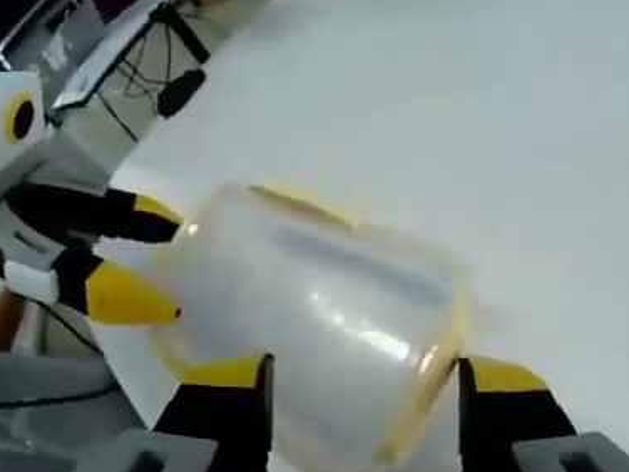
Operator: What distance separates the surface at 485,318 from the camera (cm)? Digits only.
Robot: 17.5
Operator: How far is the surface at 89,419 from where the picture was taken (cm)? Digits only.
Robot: 24.8
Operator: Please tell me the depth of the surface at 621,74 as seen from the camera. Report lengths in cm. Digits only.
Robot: 18.4
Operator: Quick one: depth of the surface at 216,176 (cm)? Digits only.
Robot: 36.1
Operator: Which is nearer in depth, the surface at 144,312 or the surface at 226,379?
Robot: surface at 226,379
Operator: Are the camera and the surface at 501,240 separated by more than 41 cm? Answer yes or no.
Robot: no
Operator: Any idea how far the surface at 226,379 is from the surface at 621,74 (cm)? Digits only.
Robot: 33.4
